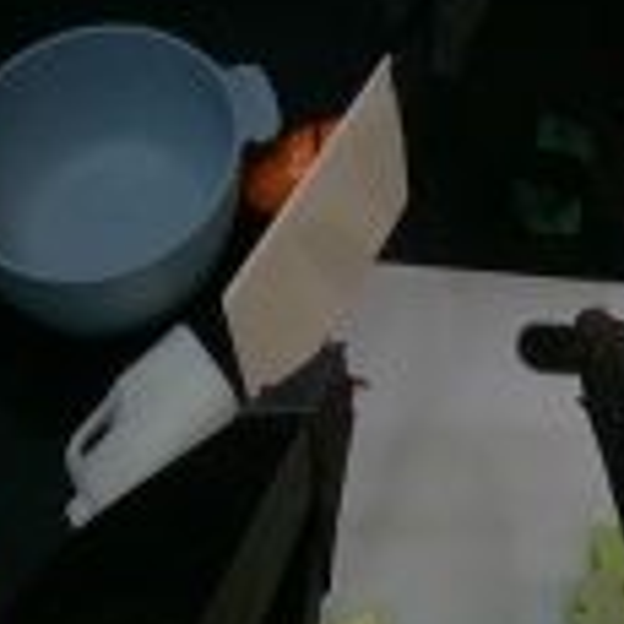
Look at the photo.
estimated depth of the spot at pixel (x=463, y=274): 42.3 cm
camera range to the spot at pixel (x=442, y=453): 37.6 cm
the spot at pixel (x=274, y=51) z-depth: 50.2 cm
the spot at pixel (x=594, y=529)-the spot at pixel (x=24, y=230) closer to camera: the spot at pixel (x=594, y=529)
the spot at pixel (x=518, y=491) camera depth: 36.7 cm
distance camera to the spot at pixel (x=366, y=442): 37.9 cm
